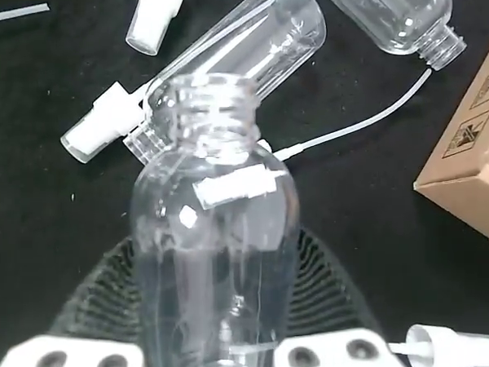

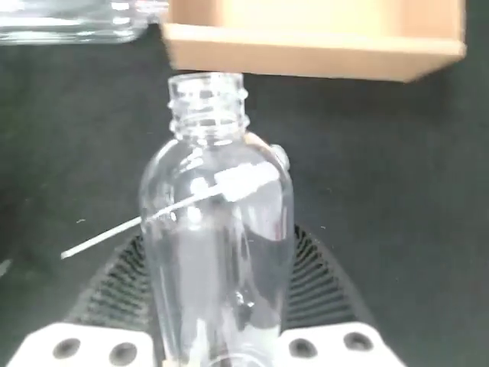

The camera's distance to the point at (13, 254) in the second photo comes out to 20.7 cm.
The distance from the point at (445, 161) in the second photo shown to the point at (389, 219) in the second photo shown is 5.7 cm.
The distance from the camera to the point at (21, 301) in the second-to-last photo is 18.2 cm.
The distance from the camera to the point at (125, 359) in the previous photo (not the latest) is 7.7 cm.
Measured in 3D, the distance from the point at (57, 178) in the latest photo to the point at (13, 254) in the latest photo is 5.2 cm.
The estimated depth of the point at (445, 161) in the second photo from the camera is 23.6 cm.
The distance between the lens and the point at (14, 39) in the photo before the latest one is 19.7 cm.
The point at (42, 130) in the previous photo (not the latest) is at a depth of 19.3 cm.
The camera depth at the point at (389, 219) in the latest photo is 23.1 cm.
